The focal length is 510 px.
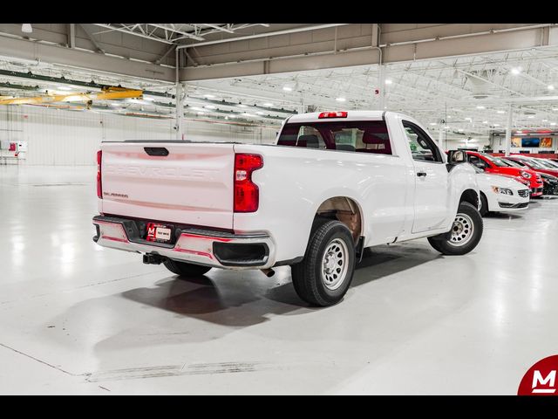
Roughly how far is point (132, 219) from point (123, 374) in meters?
1.59

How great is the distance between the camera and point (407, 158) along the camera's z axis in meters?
5.47

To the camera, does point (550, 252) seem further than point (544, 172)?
No

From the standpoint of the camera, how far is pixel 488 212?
12.6 meters

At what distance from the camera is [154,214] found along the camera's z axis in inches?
163

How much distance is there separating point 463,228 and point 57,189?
13641 mm

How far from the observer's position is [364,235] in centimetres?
483

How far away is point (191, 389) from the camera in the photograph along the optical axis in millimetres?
2854

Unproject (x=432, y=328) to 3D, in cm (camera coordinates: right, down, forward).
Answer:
(119, 92, 394)

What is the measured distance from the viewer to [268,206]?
3750 millimetres

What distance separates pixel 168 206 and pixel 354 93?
85.7 ft

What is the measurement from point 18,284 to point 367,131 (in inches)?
156

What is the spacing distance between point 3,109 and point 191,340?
3882cm

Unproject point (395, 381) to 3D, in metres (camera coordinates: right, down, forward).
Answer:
(0.68, 1.01, 2.97)

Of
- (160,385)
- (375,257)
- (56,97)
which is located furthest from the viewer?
(56,97)

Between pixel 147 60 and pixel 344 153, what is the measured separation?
15.9 m

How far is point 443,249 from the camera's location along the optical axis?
7.04 metres

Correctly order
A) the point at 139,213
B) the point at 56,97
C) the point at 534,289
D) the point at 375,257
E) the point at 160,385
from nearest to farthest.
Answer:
the point at 160,385 → the point at 139,213 → the point at 534,289 → the point at 375,257 → the point at 56,97

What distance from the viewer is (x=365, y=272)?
231 inches

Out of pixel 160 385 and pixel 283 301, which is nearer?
pixel 160 385

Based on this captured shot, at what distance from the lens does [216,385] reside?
2.91 metres

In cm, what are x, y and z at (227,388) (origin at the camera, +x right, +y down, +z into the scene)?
(-29, 101, 288)

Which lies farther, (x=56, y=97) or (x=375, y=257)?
(x=56, y=97)
